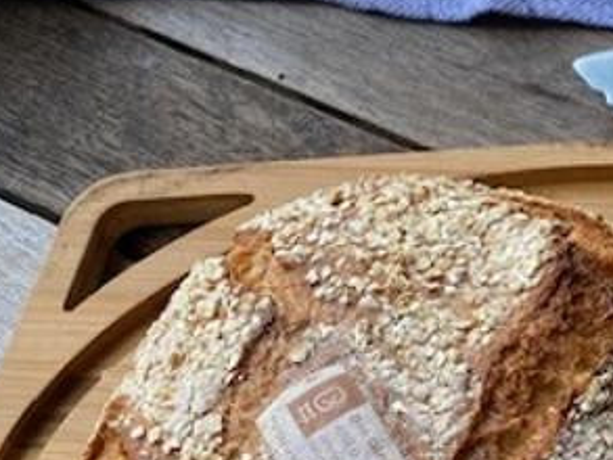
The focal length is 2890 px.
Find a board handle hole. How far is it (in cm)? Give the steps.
Location: (141, 235)
Edge pixels: (63, 300), (250, 193)
Span in pixels = sqrt((250 - 63)**2 + (300 - 193)**2) = 215 px
True span ~ 6.9 cm
Depth = focal length * true span / span in pixels = 2890 * 6.9 / 215 = 92.7 cm
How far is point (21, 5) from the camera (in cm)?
100.3
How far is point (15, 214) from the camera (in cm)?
95.3
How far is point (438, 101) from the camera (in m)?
0.965
